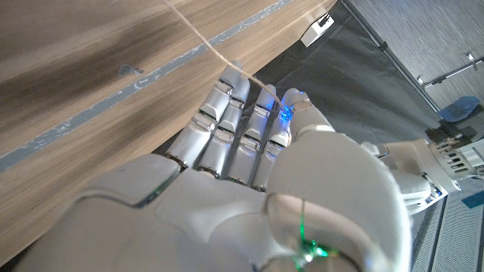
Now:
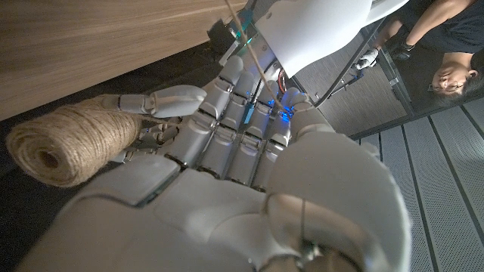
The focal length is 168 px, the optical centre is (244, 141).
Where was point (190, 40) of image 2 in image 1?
[284, 46]
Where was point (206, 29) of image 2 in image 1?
[301, 29]
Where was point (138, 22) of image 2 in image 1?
[253, 48]
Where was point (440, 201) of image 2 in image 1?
out of view
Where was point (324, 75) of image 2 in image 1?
[437, 51]
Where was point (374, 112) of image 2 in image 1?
out of view
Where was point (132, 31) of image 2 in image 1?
[246, 57]
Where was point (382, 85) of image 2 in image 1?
out of view
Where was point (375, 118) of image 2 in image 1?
out of view
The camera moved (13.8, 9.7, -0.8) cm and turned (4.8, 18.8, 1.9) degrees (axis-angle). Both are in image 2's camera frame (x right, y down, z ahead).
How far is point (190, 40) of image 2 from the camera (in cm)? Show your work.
In image 1: (284, 46)
Lens distortion: small, but non-square pixels can throw off triangulation
Depth by eye ≈ 65.5 cm
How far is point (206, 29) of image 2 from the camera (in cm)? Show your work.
In image 1: (301, 29)
Lens distortion: small, but non-square pixels can throw off triangulation
Depth by eye ≈ 68.7 cm
